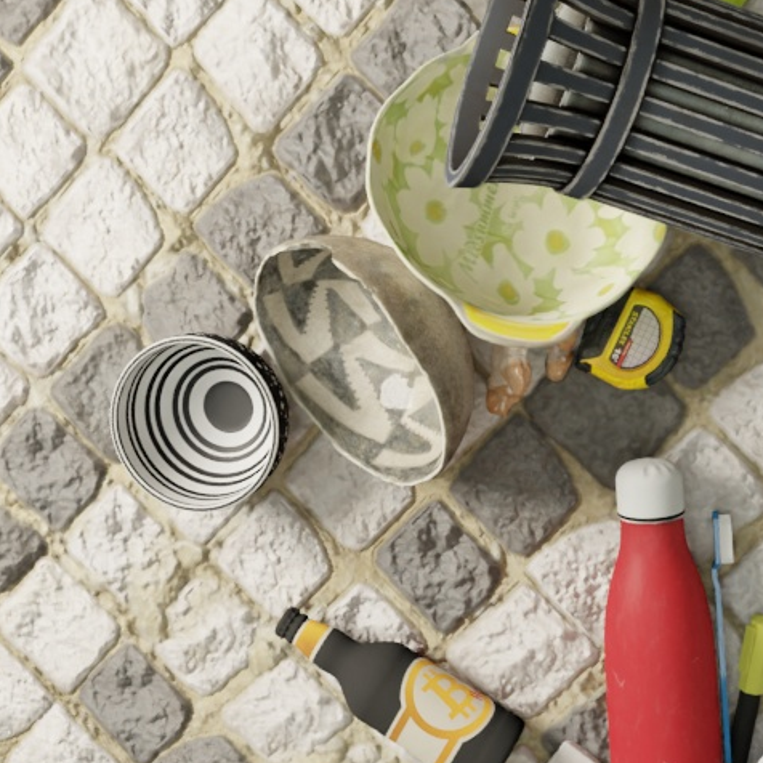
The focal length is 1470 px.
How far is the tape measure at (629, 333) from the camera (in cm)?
94.9
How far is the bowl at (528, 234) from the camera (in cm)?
91.4
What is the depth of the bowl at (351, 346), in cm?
94.7
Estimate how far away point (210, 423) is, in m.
0.972
